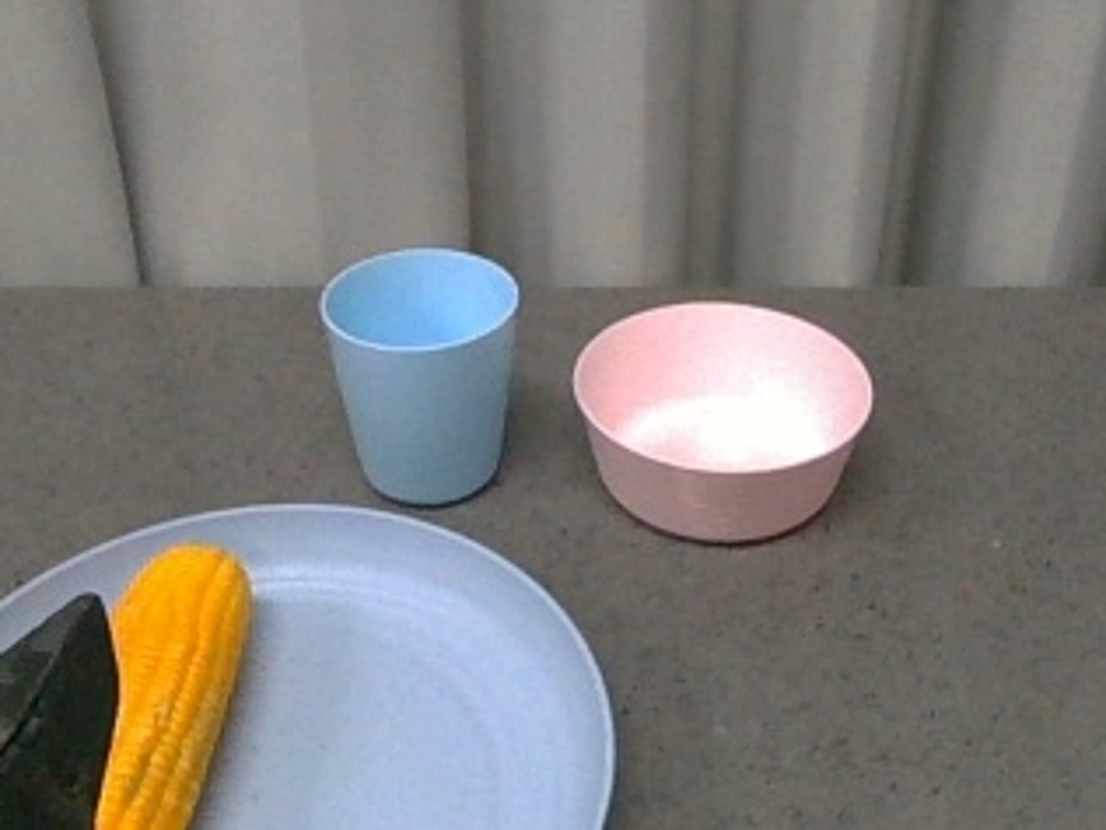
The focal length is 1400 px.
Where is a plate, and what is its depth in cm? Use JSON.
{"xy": [400, 810], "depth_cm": 42.5}
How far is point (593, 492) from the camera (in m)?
0.569
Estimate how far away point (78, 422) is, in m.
0.614
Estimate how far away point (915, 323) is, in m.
0.685
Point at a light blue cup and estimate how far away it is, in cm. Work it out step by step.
Pixel: (418, 320)
Opposite edges: (337, 376), (509, 376)
Apparent size = 509 - 337 = 172 px
True size ≈ 6.6 cm
Distance = focal length * true size / apparent size = 1400 * 6.6 / 172 = 53.7 cm
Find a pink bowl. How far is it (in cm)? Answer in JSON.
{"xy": [729, 407], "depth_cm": 60.7}
